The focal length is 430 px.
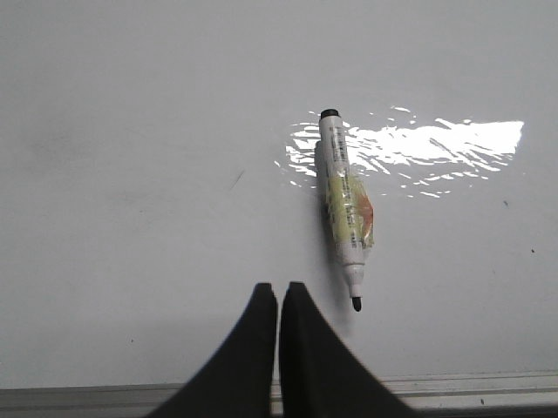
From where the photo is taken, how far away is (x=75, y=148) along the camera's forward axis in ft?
0.988

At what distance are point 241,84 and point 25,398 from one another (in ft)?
0.786

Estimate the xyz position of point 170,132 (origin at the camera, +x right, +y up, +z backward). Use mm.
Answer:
(-78, 42, -307)

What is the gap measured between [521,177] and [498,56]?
10.3cm

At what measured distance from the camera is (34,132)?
0.305 m

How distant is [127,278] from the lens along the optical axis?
267mm

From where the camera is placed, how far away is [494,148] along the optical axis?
0.305m

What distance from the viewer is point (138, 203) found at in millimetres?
286

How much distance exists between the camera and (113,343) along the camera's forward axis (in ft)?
0.828

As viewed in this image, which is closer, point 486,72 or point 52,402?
point 52,402

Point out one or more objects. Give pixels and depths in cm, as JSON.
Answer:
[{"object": "whiteboard", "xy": [132, 174], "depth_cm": 29.4}, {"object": "white marker", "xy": [346, 205], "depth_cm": 26.0}]

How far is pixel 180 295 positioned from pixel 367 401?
0.701 feet

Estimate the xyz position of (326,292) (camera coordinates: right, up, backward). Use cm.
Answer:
(2.9, -6.2, -26.5)

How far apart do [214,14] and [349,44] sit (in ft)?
0.363

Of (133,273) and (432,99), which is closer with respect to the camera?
(133,273)

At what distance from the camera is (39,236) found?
27.6 centimetres

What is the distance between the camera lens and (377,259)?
27.3 centimetres

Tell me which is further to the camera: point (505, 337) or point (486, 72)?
point (486, 72)
